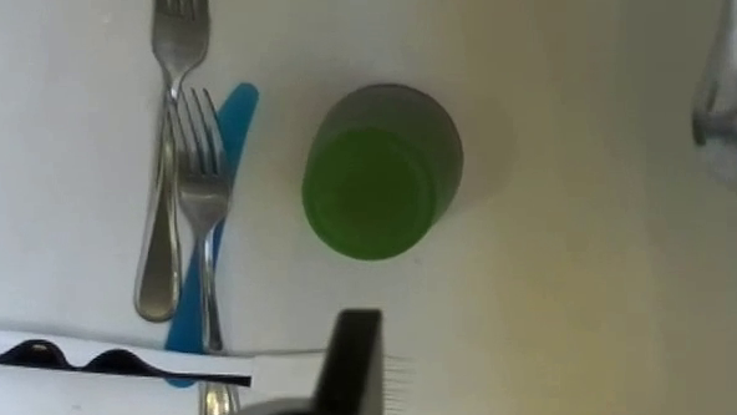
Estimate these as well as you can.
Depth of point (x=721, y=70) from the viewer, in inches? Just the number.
6.6
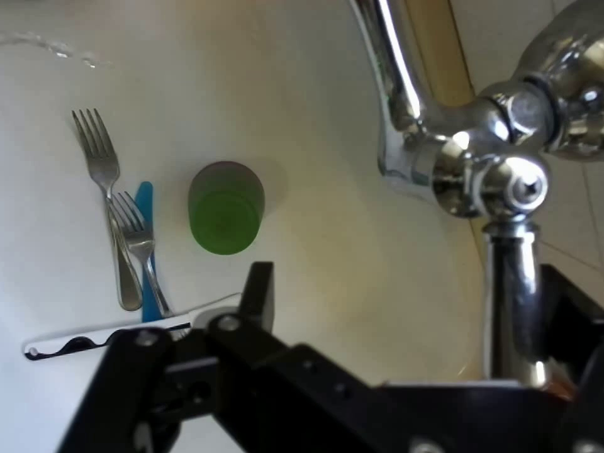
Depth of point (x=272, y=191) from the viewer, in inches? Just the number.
19.4
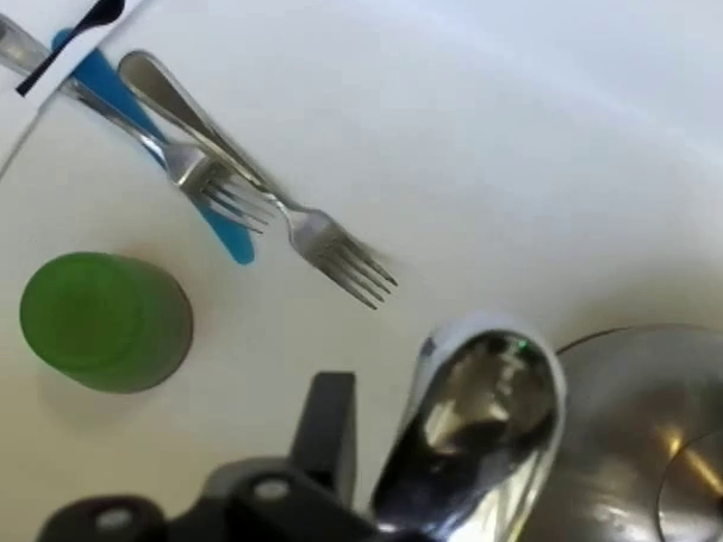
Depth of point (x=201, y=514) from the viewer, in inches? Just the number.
4.7
